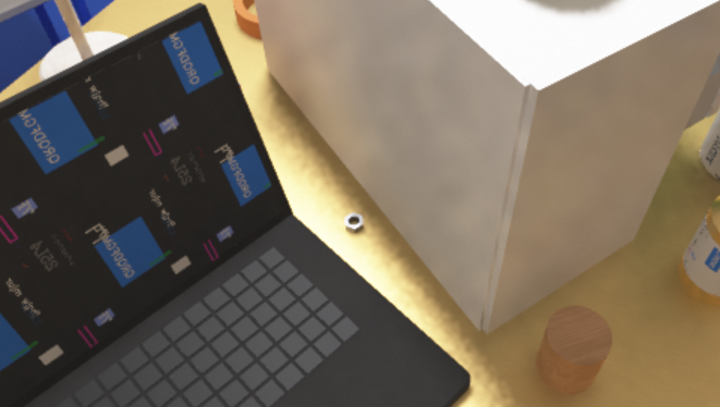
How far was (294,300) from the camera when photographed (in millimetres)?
588

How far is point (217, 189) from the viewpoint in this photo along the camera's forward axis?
58.3cm

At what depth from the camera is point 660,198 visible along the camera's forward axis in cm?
64.8

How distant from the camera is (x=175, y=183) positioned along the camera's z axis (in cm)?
55.8

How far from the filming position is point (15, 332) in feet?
1.711

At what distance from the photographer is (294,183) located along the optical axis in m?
0.680

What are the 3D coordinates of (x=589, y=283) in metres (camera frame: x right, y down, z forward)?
(0.200, 0.070, 0.596)

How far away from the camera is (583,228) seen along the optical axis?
52.8cm

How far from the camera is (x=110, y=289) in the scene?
55.5 centimetres

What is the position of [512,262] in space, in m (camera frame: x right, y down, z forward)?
(0.110, 0.042, 0.496)

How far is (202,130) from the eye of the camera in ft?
1.823
